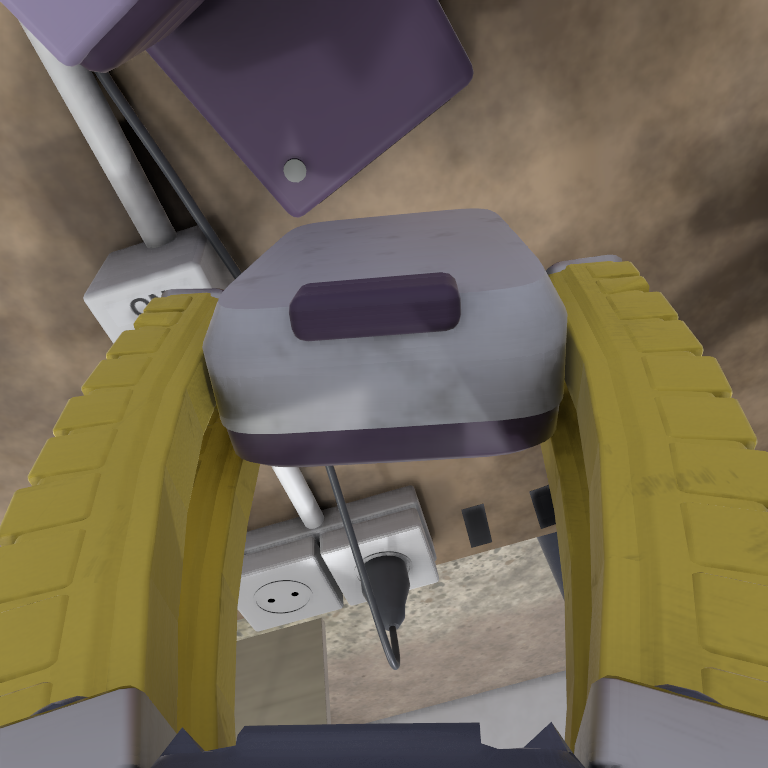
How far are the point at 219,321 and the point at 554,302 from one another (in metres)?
0.066

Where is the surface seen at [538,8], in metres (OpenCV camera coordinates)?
(0.069, -0.169, 0.250)

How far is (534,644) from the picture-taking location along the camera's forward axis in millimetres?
2486

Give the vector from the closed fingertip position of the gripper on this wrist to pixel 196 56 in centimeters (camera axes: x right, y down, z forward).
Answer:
(-7.6, -12.1, 7.1)

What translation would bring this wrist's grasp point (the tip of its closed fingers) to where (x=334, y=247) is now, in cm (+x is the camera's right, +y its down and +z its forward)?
(-1.6, -3.1, 0.9)

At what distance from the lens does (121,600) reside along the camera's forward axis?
2.78 inches

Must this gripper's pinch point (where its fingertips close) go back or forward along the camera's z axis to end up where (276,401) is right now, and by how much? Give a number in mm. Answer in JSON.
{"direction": "back", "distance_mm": 37}

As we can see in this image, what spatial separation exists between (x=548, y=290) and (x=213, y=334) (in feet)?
0.219

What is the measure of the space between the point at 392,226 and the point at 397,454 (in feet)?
0.294

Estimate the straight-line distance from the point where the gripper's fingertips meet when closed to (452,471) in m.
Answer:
0.293

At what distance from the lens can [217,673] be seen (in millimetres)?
93

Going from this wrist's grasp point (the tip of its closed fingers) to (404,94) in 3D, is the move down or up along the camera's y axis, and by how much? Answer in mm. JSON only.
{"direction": "up", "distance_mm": 116}

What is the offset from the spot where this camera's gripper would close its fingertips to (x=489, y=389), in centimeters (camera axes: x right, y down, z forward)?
(1.8, 0.8, -4.0)

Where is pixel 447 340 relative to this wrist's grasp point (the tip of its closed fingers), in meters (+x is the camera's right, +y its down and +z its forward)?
(0.010, -0.001, -0.043)

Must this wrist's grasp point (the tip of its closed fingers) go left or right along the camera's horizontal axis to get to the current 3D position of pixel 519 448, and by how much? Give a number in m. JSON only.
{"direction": "right", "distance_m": 0.026}

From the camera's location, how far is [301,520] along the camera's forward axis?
16.80 inches

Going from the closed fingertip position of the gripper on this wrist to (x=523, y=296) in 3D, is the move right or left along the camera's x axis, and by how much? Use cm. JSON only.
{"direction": "right", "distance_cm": 2.4}

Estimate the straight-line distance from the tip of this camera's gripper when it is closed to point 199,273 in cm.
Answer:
14.1

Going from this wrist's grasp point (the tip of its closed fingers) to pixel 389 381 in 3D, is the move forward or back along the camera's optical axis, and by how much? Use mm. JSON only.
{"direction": "back", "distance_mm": 40}

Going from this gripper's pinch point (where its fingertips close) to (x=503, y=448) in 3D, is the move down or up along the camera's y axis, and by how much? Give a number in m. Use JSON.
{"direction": "down", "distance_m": 0.021}
